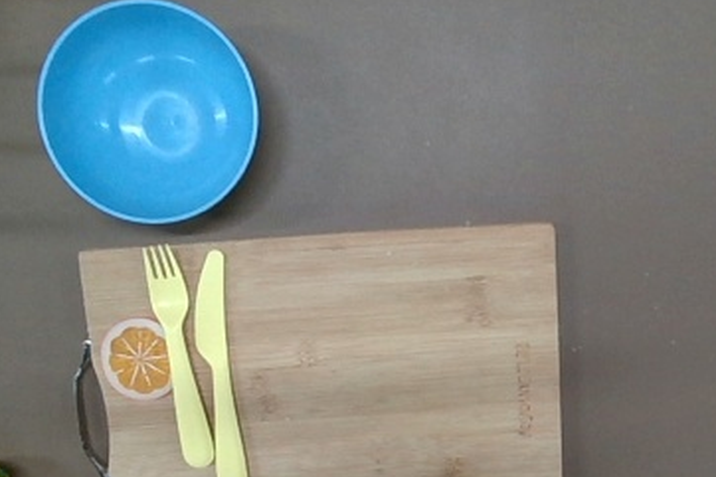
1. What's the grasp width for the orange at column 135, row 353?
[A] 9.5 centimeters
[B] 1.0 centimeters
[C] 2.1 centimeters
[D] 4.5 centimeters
D
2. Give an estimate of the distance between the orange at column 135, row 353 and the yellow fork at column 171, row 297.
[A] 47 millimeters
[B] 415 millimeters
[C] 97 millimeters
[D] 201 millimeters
A
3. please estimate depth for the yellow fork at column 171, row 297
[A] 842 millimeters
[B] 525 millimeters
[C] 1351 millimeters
B
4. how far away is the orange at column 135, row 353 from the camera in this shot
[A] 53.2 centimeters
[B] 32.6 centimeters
A
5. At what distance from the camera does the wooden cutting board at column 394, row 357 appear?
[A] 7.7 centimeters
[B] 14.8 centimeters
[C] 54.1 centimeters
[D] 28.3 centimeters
C
